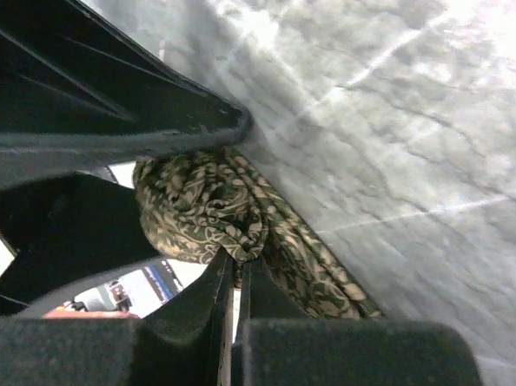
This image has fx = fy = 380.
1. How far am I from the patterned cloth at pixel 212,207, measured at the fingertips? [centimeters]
It measures 2.7 centimeters.
